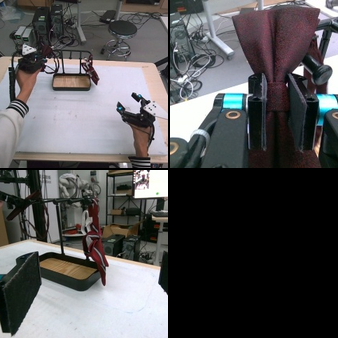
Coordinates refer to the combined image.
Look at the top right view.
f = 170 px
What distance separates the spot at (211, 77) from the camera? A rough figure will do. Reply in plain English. Judging by eye, the spot at (211, 77) is 1.4 m from the camera.
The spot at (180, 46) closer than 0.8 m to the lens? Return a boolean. False
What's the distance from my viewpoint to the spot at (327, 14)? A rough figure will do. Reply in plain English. The camera sees the spot at (327, 14) at a depth of 2.1 m.
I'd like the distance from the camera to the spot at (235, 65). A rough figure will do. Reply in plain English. Seen from the camera, the spot at (235, 65) lies at a depth of 1.5 m.
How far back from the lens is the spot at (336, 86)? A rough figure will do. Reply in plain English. From the viewpoint of this photo, the spot at (336, 86) is 0.3 m away.
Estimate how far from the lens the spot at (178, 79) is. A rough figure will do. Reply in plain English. From the viewpoint of this photo, the spot at (178, 79) is 1.4 m away.
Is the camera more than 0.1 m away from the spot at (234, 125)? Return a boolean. False
